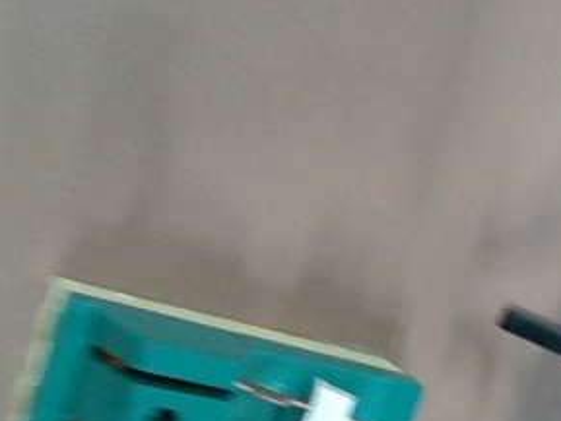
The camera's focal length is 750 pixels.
(1) Determine whether the spot at pixel (x=138, y=111) or the point at pixel (x=195, y=406) is closer to the camera.
Solution: the point at pixel (x=195, y=406)
(2) What depth does the camera see the spot at pixel (x=107, y=134) at?
Solution: 9.0 in
(3) How far is the spot at pixel (x=365, y=134) from me, looking through this camera?
Solution: 10.2 in
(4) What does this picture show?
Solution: A blurry view of a plain greyish-beige surface, with part of a green tray-like object with a pale rim at the bottom and a dark bar-shaped object at the right edge.
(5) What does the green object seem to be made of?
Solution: Probably moulded plastic
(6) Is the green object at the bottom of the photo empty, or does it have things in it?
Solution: It has a few things in it, including something white.
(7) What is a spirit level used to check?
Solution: It checks whether a surface is perfectly horizontal or vertical.
(8) What depth would a depth sensor at the camera report for the spot at pixel (x=30, y=255)?
Solution: 8.9 in
